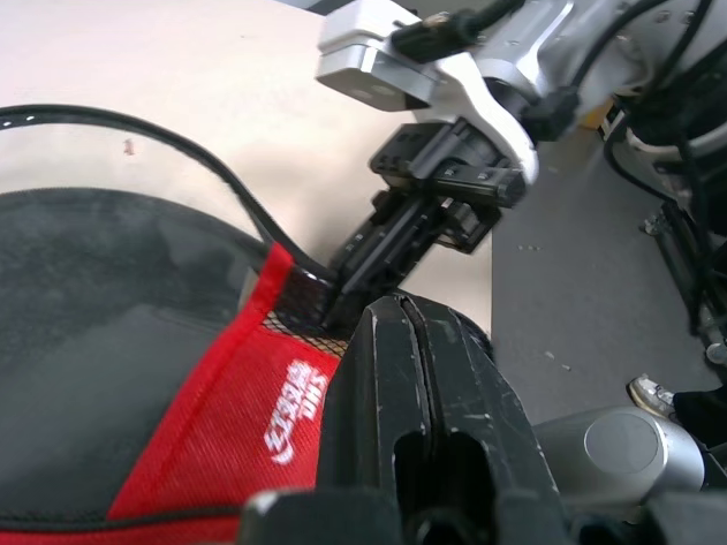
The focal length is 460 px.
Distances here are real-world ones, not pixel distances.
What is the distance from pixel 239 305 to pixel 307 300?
37mm

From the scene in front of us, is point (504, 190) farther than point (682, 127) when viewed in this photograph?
No

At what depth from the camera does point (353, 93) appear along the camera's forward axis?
0.179 metres

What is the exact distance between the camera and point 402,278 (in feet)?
0.645

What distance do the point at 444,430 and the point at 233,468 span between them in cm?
10.4

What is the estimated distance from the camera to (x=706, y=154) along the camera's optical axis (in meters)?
0.234

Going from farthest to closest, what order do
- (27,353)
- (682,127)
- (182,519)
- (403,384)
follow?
(682,127) > (27,353) > (182,519) > (403,384)

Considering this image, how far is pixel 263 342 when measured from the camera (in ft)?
0.564

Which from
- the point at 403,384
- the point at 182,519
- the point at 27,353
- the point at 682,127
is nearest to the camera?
the point at 403,384

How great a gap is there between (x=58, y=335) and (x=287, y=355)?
0.315 ft

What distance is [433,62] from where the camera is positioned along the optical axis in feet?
0.540

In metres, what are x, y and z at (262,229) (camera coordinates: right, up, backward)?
(-0.049, 0.021, -0.220)

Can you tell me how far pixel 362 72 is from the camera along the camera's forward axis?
0.154 meters

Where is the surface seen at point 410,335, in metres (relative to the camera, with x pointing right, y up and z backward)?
(0.008, -0.010, -0.074)

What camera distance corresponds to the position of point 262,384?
15.9 cm

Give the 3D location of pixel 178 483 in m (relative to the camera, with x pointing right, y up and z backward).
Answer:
(-0.056, -0.064, -0.136)

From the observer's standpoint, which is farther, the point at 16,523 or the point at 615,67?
the point at 615,67

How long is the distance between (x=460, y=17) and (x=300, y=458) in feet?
0.482

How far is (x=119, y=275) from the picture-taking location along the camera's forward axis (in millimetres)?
204

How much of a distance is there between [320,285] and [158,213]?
0.103 m

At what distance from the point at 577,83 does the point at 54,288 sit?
0.244 m

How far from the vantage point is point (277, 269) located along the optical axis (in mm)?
189

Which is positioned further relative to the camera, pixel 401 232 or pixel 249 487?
pixel 401 232
